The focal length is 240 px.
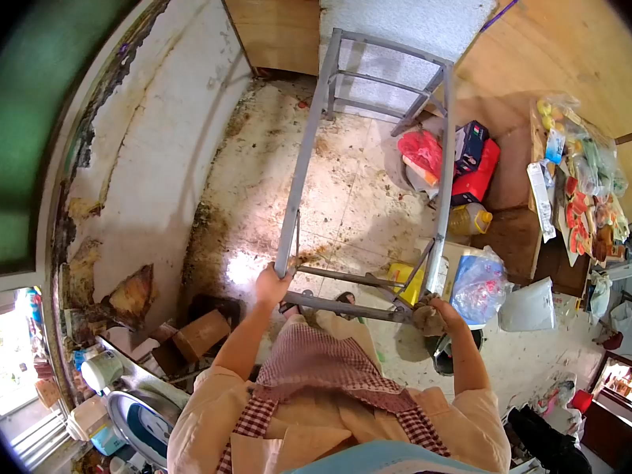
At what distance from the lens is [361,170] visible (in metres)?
1.259

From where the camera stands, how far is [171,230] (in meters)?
1.052

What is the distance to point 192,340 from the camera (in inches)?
36.33

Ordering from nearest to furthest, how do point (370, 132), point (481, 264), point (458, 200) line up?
1. point (481, 264)
2. point (458, 200)
3. point (370, 132)

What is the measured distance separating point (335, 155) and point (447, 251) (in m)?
0.758

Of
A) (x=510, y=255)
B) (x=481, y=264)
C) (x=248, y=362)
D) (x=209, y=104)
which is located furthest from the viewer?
(x=209, y=104)

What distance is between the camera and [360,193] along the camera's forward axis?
1.268 m

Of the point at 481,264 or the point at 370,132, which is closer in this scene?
the point at 481,264

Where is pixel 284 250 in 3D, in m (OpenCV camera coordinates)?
(-0.075, 0.032, 0.565)

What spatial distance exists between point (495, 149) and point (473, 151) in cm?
21.0

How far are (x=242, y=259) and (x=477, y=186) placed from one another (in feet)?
4.234

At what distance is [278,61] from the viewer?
112.7cm

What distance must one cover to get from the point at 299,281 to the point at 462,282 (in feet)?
2.675

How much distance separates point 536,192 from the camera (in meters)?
0.583

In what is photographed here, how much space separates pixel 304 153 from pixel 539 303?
154.4 cm

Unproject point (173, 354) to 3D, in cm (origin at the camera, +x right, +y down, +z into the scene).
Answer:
(-61.7, 50.2, 82.4)

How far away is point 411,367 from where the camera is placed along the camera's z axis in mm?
1287

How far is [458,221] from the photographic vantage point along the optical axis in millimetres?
1320

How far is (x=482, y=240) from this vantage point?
1077 millimetres

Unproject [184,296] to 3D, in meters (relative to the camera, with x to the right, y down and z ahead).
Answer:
(-0.810, 0.360, 1.299)

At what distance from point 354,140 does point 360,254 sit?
62.2cm
